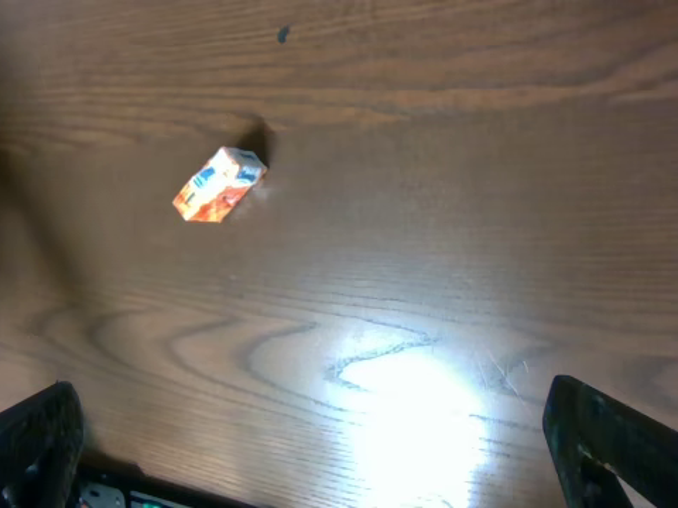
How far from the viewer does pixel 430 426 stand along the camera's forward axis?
0.403 metres

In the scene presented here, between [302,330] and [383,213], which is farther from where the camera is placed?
[302,330]

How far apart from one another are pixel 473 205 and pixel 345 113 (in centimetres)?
13.2

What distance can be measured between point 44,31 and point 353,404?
20.81 inches

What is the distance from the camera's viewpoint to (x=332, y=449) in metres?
0.436

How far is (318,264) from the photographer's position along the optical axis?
0.419 m

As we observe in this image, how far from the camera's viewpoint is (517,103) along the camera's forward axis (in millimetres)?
352

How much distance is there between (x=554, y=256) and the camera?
0.357 meters

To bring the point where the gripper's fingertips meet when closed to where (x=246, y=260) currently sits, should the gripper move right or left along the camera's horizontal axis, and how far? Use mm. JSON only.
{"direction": "left", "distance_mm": 83}

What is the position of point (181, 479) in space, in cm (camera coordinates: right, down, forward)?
(-17.7, 25.3, 50.1)

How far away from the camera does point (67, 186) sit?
1.664 ft

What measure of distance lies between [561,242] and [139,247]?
40.4cm

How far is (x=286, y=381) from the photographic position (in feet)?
1.456

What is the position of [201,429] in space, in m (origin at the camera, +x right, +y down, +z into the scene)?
(-0.149, 0.190, 0.484)

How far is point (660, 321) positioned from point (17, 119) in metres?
0.674

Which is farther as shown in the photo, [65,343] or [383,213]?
[65,343]

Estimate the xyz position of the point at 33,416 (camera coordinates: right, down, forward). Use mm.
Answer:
(-54, 29, 77)

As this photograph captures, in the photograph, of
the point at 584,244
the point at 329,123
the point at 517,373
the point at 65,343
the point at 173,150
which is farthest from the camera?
the point at 65,343

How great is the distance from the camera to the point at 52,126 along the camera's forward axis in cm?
50.4

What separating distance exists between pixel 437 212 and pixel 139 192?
1.016 ft

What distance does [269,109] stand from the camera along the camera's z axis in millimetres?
416

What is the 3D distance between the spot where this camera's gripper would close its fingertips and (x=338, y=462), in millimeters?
378

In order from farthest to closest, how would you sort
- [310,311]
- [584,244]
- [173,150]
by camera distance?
[173,150]
[310,311]
[584,244]

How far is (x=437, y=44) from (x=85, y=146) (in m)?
0.385

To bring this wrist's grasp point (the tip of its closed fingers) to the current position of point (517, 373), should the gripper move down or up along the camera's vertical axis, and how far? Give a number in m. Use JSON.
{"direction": "down", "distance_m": 0.060}

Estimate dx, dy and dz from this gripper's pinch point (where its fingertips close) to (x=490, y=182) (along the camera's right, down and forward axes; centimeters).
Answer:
(12.4, -9.0, 27.0)

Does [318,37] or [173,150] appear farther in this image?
[173,150]
